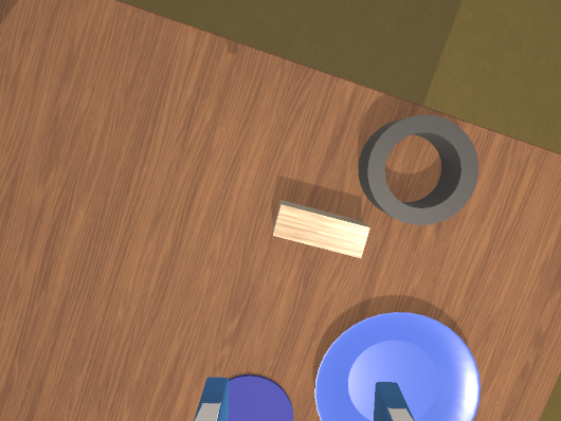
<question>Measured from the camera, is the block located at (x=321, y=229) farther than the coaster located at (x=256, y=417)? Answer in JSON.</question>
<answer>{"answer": false}</answer>
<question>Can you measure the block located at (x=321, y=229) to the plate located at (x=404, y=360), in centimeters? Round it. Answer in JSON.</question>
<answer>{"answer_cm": 20}</answer>
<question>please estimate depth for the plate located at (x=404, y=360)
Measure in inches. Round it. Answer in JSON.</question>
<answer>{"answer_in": 19}</answer>
